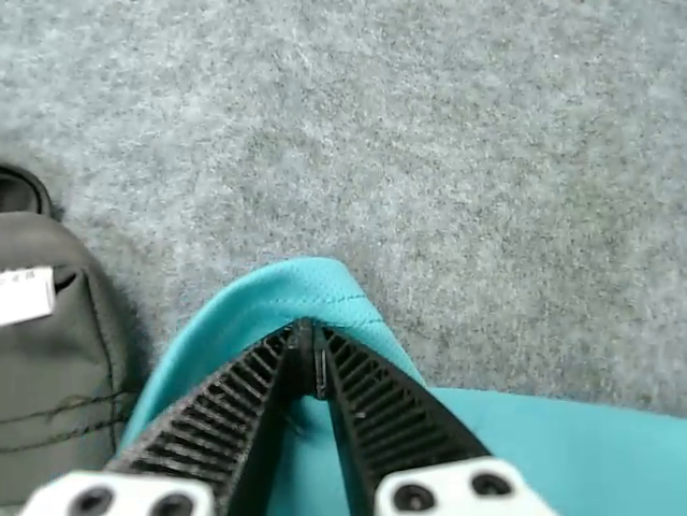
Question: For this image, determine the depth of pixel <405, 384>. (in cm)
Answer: 10.2 centimetres.

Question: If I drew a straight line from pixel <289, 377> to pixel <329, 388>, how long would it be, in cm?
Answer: 1.2 centimetres.

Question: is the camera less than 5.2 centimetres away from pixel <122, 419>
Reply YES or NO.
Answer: NO.

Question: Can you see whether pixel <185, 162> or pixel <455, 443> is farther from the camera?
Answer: Pixel <185, 162>.

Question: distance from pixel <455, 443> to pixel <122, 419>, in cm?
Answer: 8.5 centimetres.

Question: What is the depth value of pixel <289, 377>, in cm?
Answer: 12.1 centimetres.

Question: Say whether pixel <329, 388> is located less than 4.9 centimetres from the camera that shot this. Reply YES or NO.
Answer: NO.

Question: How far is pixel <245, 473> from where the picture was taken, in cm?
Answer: 8.4 centimetres.

